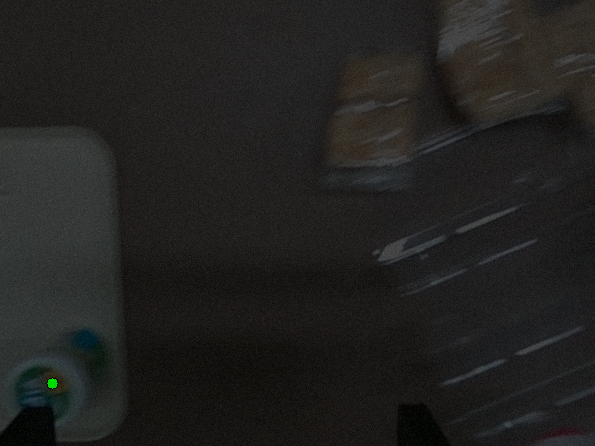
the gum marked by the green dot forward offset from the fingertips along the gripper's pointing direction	26 cm
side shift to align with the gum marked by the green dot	15 cm left
